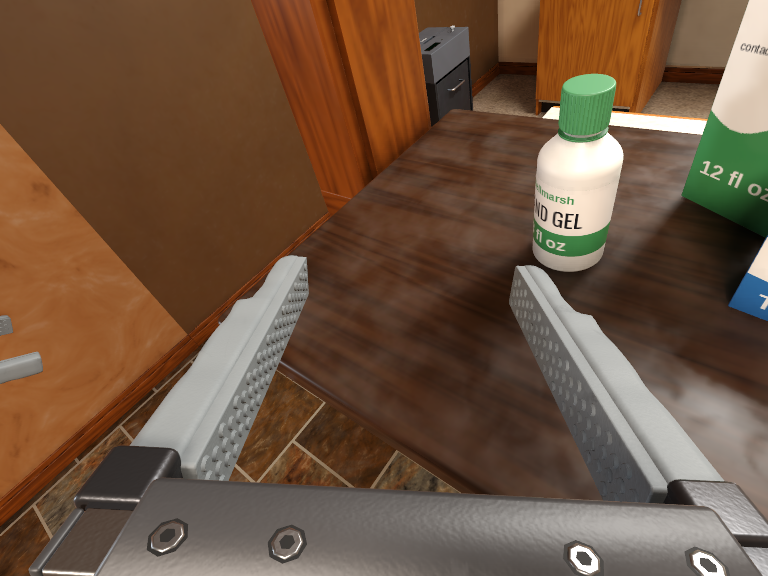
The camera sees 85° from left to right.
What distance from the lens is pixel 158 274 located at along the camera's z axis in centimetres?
165.6

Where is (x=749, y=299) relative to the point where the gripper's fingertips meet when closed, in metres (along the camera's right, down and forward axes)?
(0.234, 0.011, 0.113)

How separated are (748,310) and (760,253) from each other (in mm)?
49

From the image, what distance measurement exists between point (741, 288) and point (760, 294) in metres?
0.01

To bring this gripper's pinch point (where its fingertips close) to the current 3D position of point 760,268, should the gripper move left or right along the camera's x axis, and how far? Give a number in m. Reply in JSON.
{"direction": "right", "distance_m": 0.226}

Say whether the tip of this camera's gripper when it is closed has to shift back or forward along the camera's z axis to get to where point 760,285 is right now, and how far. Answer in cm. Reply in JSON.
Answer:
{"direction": "forward", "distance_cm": 10.2}

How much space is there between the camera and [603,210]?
0.30 m

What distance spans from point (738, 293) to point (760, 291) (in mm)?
12

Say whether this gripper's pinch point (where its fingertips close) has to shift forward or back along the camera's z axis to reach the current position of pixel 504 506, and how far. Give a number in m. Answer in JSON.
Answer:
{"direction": "back", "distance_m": 0.110}

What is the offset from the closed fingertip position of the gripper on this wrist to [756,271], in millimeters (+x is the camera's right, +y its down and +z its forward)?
(226, -7, 99)

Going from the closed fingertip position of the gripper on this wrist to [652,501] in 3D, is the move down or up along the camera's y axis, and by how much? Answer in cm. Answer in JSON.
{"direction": "down", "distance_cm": 4.1}

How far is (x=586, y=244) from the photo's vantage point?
12.66 inches

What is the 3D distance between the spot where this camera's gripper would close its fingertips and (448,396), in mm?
151

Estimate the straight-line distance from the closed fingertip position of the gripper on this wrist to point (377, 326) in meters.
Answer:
0.19

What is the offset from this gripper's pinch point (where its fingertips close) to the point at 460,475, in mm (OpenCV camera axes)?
(37, 118, 89)

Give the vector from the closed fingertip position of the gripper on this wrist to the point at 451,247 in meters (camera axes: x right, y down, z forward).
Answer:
(0.054, -0.035, 0.229)

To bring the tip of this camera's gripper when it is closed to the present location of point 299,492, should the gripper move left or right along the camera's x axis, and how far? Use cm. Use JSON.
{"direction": "left", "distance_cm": 2.2}

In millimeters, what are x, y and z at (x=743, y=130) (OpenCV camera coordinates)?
(265, -116, 309)

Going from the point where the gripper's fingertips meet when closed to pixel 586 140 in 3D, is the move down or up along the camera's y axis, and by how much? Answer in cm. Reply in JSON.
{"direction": "up", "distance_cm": 9.3}

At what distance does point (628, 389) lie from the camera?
0.319ft
